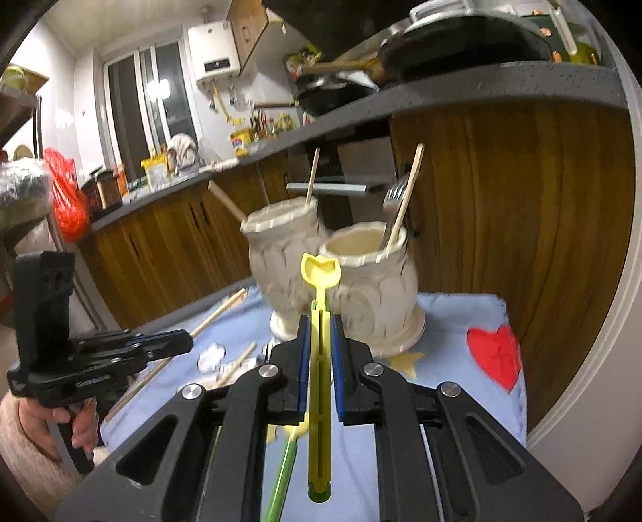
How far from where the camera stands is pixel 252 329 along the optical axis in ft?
1.08

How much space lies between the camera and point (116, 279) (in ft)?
3.60

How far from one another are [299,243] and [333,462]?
19.3cm

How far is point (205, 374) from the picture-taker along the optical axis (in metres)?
0.27

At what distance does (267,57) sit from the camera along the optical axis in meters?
1.26

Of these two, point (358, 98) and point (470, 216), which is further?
point (358, 98)

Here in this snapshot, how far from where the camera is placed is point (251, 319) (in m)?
0.35

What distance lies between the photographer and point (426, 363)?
0.694 feet

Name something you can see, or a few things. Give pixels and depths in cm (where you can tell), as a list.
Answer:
- green-handled utensil (281, 486)
- fork (393, 200): 22.5 cm
- holder (372, 289): 19.4 cm

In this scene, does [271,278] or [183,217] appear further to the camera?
[183,217]

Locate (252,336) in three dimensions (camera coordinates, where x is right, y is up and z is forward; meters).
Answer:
(-0.089, -0.099, 0.316)

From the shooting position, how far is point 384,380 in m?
0.07

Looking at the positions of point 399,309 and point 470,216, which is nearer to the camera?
point 399,309

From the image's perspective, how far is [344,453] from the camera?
15.2cm

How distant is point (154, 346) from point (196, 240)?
4.176ft

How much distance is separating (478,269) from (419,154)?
0.27 meters

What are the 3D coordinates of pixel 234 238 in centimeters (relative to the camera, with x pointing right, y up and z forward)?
(-48.8, 14.7, 138.0)

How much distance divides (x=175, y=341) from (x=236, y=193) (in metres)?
1.28
